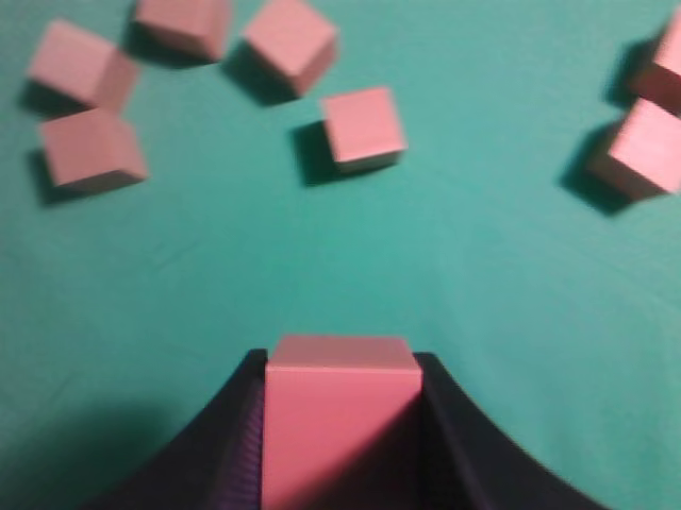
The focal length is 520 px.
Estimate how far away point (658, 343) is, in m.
0.255
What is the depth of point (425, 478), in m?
0.102
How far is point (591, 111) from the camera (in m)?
0.264
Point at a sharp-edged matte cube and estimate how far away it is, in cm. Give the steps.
Pixel: (189, 27)
Endpoints: (149, 30), (226, 30)
Span in pixels = 226 − 149 = 77 px
Real span ≈ 3.7 cm
Depth = focal length × real span / span in pixels = 520 × 3.7 / 77 = 25.0 cm
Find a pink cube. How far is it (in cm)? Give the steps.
Pixel: (77, 63)
Endpoints: (71, 97), (100, 37)
Span in pixels = √((100 − 71)² + (97 − 37)²) = 67 px
Real span ≈ 3.1 cm
Depth = focal length × real span / span in pixels = 520 × 3.1 / 67 = 24.1 cm
